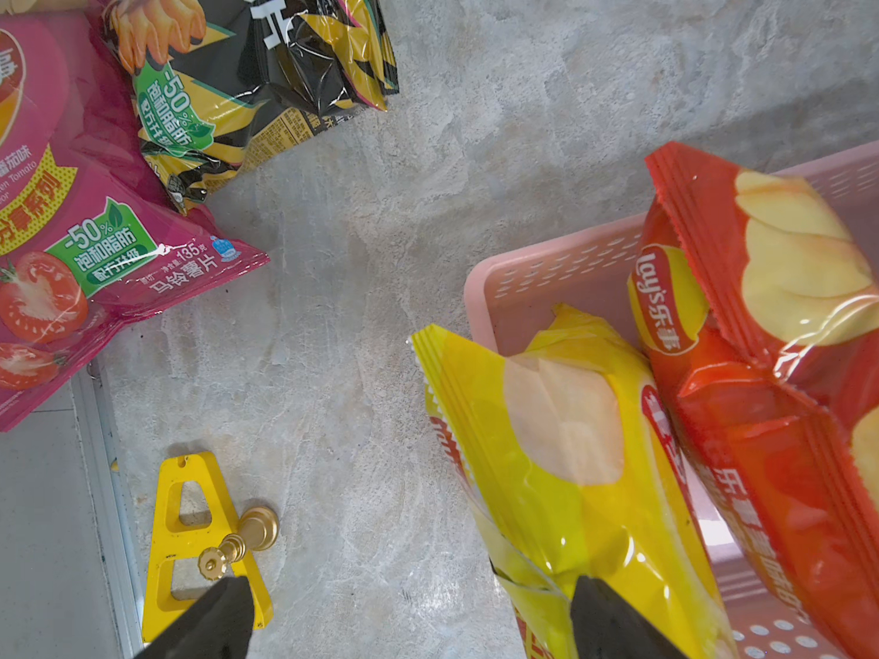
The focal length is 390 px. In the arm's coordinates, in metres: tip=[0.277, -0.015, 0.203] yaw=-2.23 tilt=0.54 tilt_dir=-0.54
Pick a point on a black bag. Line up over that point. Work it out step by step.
Black bag: at (256, 68)
Spot straight below the gripper: (432, 459)
Error right in the image: about -0.100 m
Error up in the image: about 0.227 m
Image right, in the arm's axes = (cos(yaw), sin(yaw)) = (cos(-2.23), sin(-2.23)) = (-0.612, -0.790)
Image up, in the arm's axes = (-sin(yaw), cos(yaw)) = (0.790, -0.612)
Move = error right * image right + error up * image up = -0.100 * (-0.612, -0.790) + 0.227 * (0.790, -0.612) = (0.241, -0.060) m
Goal = tip + move = (0.277, -0.015) + (0.241, -0.060) = (0.518, -0.075) m
Distance to move = sqrt(0.241^2 + (-0.060)^2) = 0.248 m
Lined up to begin with (within 0.02 m)? 0.248 >= 0.02, so no
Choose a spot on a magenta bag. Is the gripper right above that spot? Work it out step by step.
Magenta bag: at (17, 214)
Spot straight below the gripper: (432, 459)
Error right in the image: about -0.242 m
Error up in the image: about 0.146 m
Image right, in the arm's axes = (cos(yaw), sin(yaw)) = (cos(-2.23), sin(-2.23)) = (-0.612, -0.790)
Image up, in the arm's axes = (-sin(yaw), cos(yaw)) = (0.790, -0.612)
Move = error right * image right + error up * image up = -0.242 * (-0.612, -0.790) + 0.146 * (0.790, -0.612) = (0.263, 0.102) m
Goal = tip + move = (0.277, -0.015) + (0.263, 0.102) = (0.540, 0.087) m
Distance to move = sqrt(0.263^2 + 0.102^2) = 0.282 m
Lined up (within 0.02 m)? 0.282 >= 0.02, so no
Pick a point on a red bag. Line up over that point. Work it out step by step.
Red bag: at (780, 377)
Spot straight below the gripper: (432, 459)
Error right in the image: about 0.119 m
Error up in the image: about 0.049 m
Image right, in the arm's axes = (cos(yaw), sin(yaw)) = (cos(-2.23), sin(-2.23)) = (-0.612, -0.790)
Image up, in the arm's axes = (-sin(yaw), cos(yaw)) = (0.790, -0.612)
Move = error right * image right + error up * image up = 0.119 * (-0.612, -0.790) + 0.049 * (0.790, -0.612) = (-0.034, -0.124) m
Goal = tip + move = (0.277, -0.015) + (-0.034, -0.124) = (0.243, -0.139) m
Distance to move = sqrt((-0.034)^2 + (-0.124)^2) = 0.129 m
Lined up to begin with (within 0.02 m)? 0.129 >= 0.02, so no
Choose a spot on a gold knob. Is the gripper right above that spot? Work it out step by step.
Gold knob: at (244, 538)
Spot straight below the gripper: (432, 459)
Error right in the image: about -0.130 m
Error up in the image: about -0.048 m
Image right, in the arm's axes = (cos(yaw), sin(yaw)) = (cos(-2.23), sin(-2.23)) = (-0.612, -0.790)
Image up, in the arm's axes = (-sin(yaw), cos(yaw)) = (0.790, -0.612)
Move = error right * image right + error up * image up = -0.130 * (-0.612, -0.790) + (-0.048) * (0.790, -0.612) = (0.042, 0.132) m
Goal = tip + move = (0.277, -0.015) + (0.042, 0.132) = (0.319, 0.117) m
Distance to move = sqrt(0.042^2 + 0.132^2) = 0.139 m
Lined up (within 0.02 m)? 0.139 >= 0.02, so no
